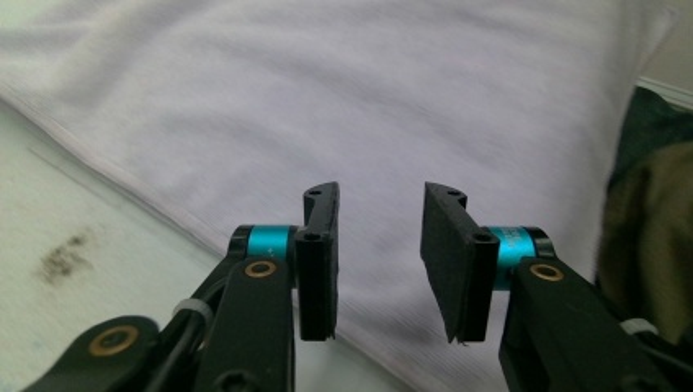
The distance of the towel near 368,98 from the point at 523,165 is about 8.9 centimetres.
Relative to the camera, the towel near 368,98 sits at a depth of 19.9 centimetres.
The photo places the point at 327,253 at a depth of 7.4 centimetres.
